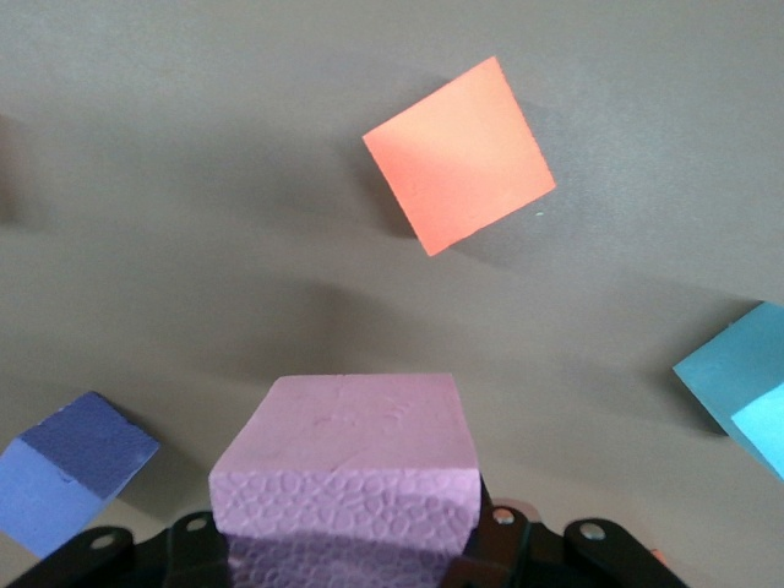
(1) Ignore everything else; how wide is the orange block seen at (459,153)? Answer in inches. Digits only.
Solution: 2.4
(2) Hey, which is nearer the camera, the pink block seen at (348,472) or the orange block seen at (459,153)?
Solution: pink block
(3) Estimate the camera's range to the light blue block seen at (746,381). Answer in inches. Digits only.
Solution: 8.8
